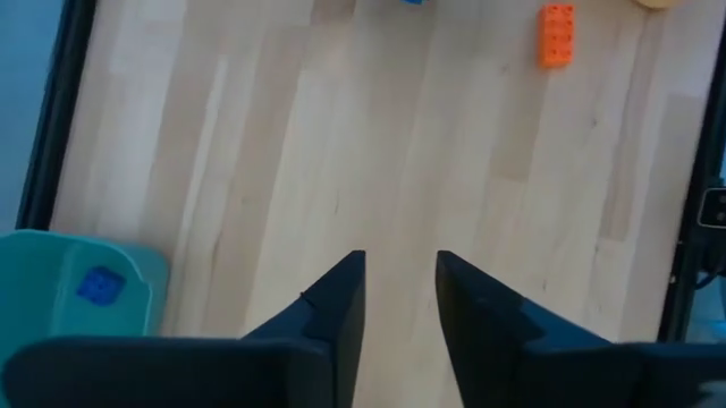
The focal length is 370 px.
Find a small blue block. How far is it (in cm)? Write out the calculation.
Pixel: (101, 285)
Edge pixels: (84, 277), (117, 295)
Apparent size = √((117 − 84)² + (295 − 277)²) = 38 px
Real size ≈ 3.8 cm
Distance from the camera = focal length × real size ÷ apparent size = 370 × 3.8 ÷ 38 = 37.0 cm
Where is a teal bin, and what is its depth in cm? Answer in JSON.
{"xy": [47, 282], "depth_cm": 38.8}
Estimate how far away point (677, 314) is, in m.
0.42
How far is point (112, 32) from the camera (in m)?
0.42
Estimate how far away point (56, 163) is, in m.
0.41
